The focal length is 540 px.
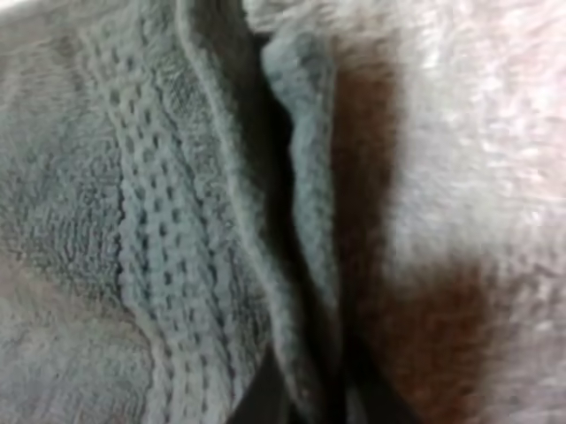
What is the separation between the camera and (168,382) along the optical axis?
0.14 meters

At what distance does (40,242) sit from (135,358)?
1.74 inches

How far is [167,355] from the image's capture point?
0.14 m

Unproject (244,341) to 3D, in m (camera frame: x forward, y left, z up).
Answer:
(0.122, 0.010, -0.027)

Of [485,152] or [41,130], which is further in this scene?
[41,130]

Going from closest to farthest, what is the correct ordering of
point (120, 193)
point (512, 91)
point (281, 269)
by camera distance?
point (512, 91)
point (281, 269)
point (120, 193)

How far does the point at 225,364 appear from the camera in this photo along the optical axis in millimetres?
125

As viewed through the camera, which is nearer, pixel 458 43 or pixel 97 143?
pixel 458 43

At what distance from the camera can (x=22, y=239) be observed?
0.16 metres

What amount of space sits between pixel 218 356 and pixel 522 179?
7.7 cm

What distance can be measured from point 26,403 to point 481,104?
0.15 meters

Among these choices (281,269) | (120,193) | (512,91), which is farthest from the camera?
(120,193)

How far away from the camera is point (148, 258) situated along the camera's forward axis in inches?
5.32

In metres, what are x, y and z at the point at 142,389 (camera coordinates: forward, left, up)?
(0.141, 0.038, -0.044)

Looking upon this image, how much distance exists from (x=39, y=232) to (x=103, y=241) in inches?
0.97

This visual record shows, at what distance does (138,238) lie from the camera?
13.6 centimetres

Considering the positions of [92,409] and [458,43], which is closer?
[458,43]

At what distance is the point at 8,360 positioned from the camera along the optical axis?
0.549ft

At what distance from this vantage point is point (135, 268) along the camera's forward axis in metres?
0.14

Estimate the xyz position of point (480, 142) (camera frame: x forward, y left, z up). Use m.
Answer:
(0.089, -0.031, 0.013)

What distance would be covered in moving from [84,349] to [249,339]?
5.8 cm

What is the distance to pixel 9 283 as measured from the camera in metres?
0.16

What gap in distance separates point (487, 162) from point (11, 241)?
135mm
